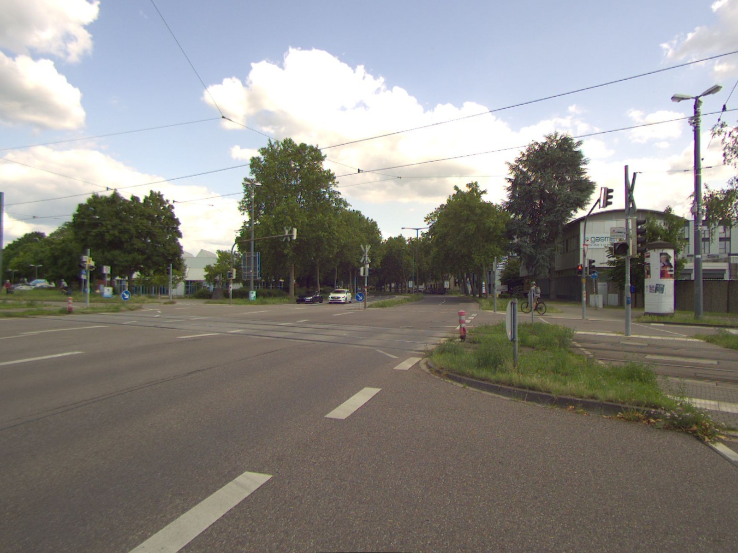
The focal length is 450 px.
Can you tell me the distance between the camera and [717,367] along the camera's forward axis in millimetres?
8067

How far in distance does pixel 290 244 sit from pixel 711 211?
136ft

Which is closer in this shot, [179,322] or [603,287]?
[179,322]

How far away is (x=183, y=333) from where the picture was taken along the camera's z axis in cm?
1235

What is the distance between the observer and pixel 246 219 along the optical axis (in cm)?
5368

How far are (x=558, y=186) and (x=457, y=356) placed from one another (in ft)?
150

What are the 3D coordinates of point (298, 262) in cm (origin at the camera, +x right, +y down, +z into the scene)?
(-1007, -190, 6484)

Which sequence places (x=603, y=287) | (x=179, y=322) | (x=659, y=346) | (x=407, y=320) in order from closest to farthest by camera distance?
(x=659, y=346)
(x=179, y=322)
(x=407, y=320)
(x=603, y=287)

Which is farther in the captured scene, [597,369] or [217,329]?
[217,329]

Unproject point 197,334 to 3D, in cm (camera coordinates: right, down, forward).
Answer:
(-452, 148, 1193)

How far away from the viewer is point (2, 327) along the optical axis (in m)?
13.6

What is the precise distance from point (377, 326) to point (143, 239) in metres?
47.1

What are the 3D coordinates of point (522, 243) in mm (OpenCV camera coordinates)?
(16453, -3393, 48725)

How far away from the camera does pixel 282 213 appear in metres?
50.7

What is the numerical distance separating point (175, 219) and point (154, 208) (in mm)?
2664

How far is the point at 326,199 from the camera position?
2174 inches

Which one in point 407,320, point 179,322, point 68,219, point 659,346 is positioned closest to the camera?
point 659,346

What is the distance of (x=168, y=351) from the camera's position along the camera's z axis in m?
9.11

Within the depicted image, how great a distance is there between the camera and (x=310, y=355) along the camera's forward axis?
347 inches

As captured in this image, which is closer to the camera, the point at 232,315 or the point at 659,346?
the point at 659,346

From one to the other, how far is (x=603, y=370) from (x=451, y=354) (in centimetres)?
248

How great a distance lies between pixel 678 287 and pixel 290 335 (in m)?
35.8

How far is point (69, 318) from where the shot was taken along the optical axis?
17.9m
